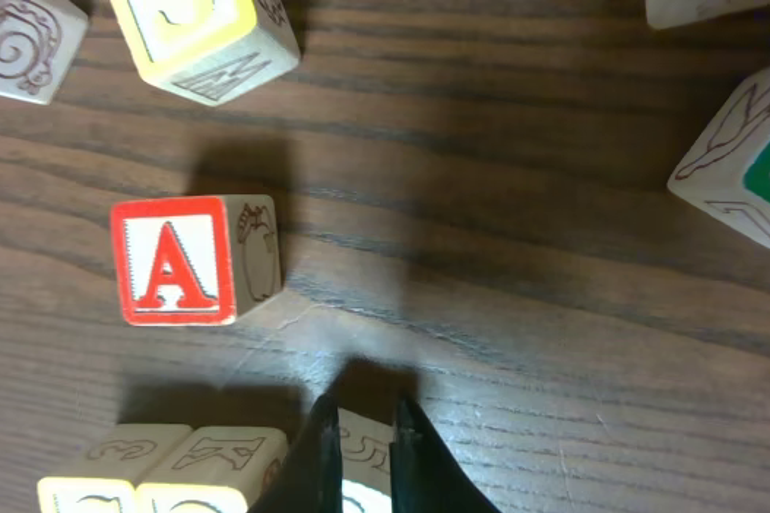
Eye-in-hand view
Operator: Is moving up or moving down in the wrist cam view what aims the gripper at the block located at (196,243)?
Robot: Up
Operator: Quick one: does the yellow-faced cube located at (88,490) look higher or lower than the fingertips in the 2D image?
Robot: Lower
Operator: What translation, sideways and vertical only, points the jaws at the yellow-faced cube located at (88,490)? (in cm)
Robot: Left by 6.9 centimetres, down by 3.4 centimetres
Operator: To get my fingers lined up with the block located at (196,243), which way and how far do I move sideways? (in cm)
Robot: Left by 3.5 centimetres
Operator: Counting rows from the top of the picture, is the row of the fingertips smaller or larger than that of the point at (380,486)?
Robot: Smaller
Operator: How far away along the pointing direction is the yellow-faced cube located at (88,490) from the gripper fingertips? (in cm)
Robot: About 1.4 centimetres
